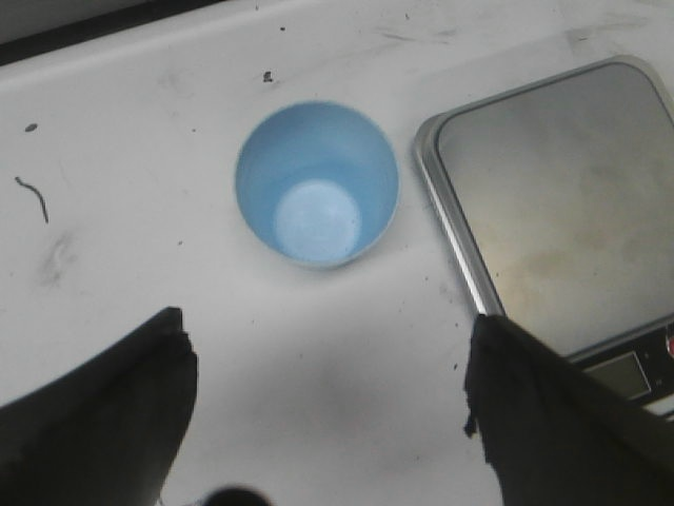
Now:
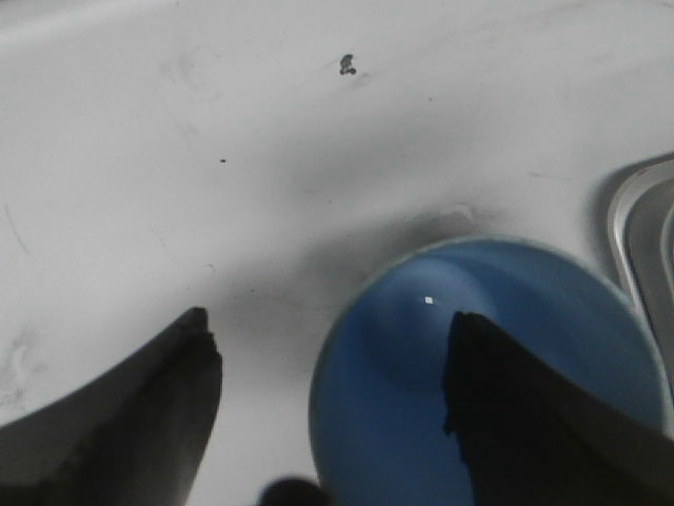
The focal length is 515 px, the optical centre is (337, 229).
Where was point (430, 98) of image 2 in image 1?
[317, 93]
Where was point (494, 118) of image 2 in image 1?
[355, 102]
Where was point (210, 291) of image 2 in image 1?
[185, 206]
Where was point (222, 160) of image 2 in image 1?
[193, 129]
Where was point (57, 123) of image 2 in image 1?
[93, 113]
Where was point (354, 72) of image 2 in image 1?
[271, 80]
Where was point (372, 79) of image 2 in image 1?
[282, 84]
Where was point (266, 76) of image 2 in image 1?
[220, 84]
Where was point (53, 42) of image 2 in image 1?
[93, 69]
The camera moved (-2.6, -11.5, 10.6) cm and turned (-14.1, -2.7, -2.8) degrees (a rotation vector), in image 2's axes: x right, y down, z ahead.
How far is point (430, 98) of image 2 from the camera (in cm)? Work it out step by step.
Same point in image 1: (317, 93)
Lens distortion: small
With the camera's turn undone = (317, 93) rotated by (14.1, 2.7, 2.8) degrees = (351, -55)
Disparity in y = -55 - 98 = -153 px
Pixels from centre = -55 - 229 = -284 px
Depth = (focal length * move down - pixels from centre * move ahead) / disparity = (515 * (-11.5) - (-284) * 10.6) / (-153) = (-5922.5 - (-3010.4)) / (-153) = -2912.1 / (-153) = 19.0 cm
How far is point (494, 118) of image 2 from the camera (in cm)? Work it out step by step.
Same point in image 1: (355, 102)
Lens distortion: small
With the camera's turn undone = (355, 102) rotated by (14.1, 2.7, 2.8) degrees = (393, -43)
Disparity in y = -43 - 118 = -161 px
Pixels from centre = -43 - 229 = -272 px
Depth = (focal length * move down - pixels from centre * move ahead) / disparity = (515 * (-11.5) - (-272) * 10.6) / (-161) = (-5922.5 - (-2883.2)) / (-161) = -3039.3 / (-161) = 18.9 cm
